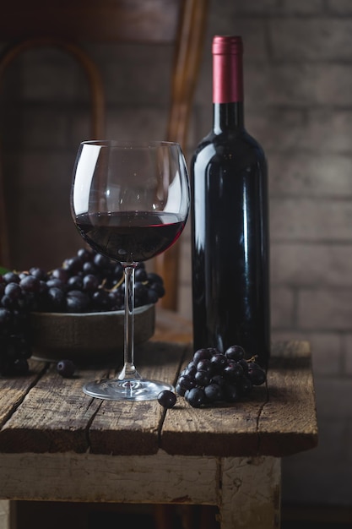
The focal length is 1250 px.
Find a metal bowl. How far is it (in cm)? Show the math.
Pixel: (86, 334)
Endpoints: (33, 341), (154, 325)
Apparent span = √((154 − 33)² + (341 − 325)²) = 122 px
Real span ≈ 11.6 cm
Distance = focal length × real span / apparent span = 1250 × 11.6 / 122 = 118.9 cm
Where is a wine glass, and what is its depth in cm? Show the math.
Pixel: (129, 226)
Endpoints: (127, 399), (132, 143)
Apparent span = √((132 − 127)² + (399 − 143)²) = 256 px
Real span ≈ 22.3 cm
Distance = focal length × real span / apparent span = 1250 × 22.3 / 256 = 108.9 cm
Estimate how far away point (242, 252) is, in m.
1.184
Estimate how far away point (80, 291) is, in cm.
123.0
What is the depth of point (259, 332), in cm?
119.7
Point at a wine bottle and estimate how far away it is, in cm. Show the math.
Pixel: (229, 220)
Endpoints: (226, 38), (234, 342)
Apparent span = √((234 − 226)² + (342 − 38)²) = 304 px
Real span ≈ 28.7 cm
Distance = focal length × real span / apparent span = 1250 × 28.7 / 304 = 118.0 cm
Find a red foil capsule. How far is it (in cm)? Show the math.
Pixel: (227, 69)
Endpoints: (227, 35), (227, 102)
Apparent span = 102 − 35 = 67 px
Real span ≈ 6.2 cm
Distance = focal length × real span / apparent span = 1250 × 6.2 / 67 = 115.7 cm
